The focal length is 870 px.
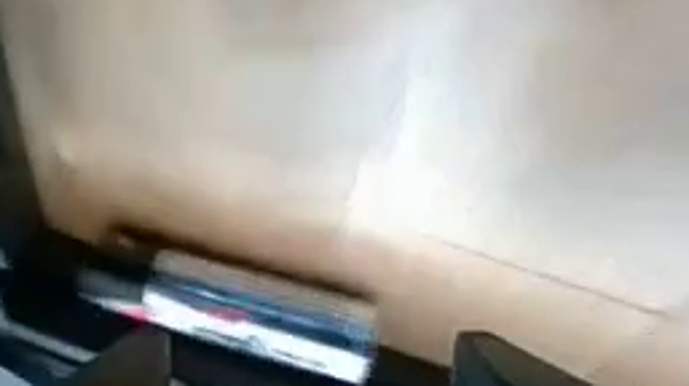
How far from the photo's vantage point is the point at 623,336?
13.3cm

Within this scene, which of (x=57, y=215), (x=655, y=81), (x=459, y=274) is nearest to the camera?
(x=655, y=81)

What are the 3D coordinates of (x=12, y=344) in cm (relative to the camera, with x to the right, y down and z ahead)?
(-6.2, 2.8, 15.3)

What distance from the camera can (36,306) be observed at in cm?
14.7

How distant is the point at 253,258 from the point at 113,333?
2.8cm

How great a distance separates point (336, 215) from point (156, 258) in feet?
0.117

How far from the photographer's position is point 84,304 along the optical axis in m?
0.148

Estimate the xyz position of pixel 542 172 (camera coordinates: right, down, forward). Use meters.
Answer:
(0.023, -0.002, 0.107)

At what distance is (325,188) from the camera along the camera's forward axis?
12.2 centimetres

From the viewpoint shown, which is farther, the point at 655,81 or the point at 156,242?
the point at 156,242

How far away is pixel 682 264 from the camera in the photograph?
114 mm

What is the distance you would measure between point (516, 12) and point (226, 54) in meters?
0.035

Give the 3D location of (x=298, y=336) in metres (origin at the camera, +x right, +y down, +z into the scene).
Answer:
(-0.008, 0.023, 0.136)

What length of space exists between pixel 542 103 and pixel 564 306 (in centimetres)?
4.4

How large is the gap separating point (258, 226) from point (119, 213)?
0.088 feet

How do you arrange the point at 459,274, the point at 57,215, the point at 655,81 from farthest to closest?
the point at 57,215
the point at 459,274
the point at 655,81

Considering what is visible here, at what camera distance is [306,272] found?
0.472 ft

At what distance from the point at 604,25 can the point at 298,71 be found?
34 millimetres

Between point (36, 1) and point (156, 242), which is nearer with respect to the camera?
point (36, 1)

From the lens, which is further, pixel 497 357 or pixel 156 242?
pixel 156 242

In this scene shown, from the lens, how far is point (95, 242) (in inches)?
6.05

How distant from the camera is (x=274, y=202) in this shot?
129mm

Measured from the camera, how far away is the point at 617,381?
0.146 metres
